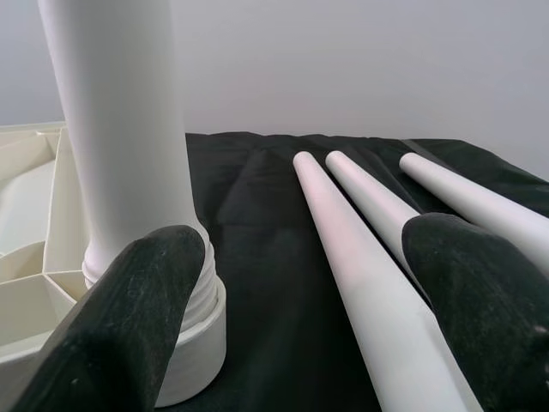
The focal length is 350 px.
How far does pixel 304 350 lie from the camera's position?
17.2cm

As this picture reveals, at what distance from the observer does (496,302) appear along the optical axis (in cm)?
6.2

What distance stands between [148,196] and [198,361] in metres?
0.07

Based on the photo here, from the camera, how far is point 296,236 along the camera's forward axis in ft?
0.91

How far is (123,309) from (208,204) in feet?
0.89

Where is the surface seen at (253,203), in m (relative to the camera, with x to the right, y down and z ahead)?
(-0.020, 0.001, 0.329)

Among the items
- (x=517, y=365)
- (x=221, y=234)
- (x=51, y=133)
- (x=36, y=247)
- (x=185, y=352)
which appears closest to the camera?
(x=517, y=365)

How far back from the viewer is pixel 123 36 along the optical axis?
10.3cm

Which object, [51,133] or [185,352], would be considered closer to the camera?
[185,352]

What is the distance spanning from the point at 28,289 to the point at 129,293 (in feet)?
0.41

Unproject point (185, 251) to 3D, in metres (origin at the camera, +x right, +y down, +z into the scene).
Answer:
(-0.023, 0.013, 0.091)

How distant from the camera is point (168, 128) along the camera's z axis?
0.11 m

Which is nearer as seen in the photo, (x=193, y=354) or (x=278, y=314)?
(x=193, y=354)

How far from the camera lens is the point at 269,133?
0.61 meters

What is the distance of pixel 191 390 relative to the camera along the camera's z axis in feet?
0.47

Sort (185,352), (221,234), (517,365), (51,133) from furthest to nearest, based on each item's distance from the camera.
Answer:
(51,133) → (221,234) → (185,352) → (517,365)

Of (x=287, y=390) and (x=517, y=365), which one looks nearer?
(x=517, y=365)

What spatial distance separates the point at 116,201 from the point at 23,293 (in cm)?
8.3

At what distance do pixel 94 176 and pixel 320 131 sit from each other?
0.53m

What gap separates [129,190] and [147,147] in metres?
0.01

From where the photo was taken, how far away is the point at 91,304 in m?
0.06

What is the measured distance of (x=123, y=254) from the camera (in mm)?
74

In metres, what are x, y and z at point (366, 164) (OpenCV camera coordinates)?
(0.121, -0.051, 0.459)
